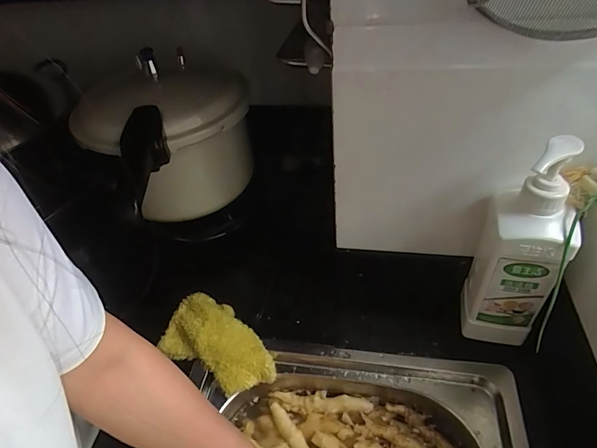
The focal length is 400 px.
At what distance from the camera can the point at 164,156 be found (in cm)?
51.3

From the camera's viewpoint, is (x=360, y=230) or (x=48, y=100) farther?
(x=48, y=100)

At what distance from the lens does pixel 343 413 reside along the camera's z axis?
1.779ft

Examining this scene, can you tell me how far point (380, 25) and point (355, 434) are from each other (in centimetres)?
48.6

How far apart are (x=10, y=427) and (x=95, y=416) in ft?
0.41

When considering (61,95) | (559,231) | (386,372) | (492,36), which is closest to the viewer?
(492,36)

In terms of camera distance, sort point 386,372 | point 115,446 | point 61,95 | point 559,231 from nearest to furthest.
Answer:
point 559,231
point 115,446
point 386,372
point 61,95

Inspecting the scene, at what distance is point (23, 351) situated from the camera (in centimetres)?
25.8

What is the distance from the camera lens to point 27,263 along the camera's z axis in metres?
0.25

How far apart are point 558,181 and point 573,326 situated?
290 mm

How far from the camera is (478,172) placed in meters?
0.45

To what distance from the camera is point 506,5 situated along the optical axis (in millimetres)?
329

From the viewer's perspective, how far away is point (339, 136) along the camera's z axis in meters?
0.45

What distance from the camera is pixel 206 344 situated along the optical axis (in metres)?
0.54

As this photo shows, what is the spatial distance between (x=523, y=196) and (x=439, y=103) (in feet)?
0.41

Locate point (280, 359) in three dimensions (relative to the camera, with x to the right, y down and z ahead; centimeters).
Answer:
(-2.4, 18.9, 55.3)

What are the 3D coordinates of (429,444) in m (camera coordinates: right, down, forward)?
(0.167, 0.281, 0.507)

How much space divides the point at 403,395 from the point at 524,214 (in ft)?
0.97

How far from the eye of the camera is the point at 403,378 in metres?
0.53

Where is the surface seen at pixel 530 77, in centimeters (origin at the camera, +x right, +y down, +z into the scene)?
(21.9, -13.8, 37.5)

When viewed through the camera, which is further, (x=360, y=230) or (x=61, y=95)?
(x=61, y=95)

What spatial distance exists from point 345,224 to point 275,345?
198 millimetres

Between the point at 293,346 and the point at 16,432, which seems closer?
the point at 16,432
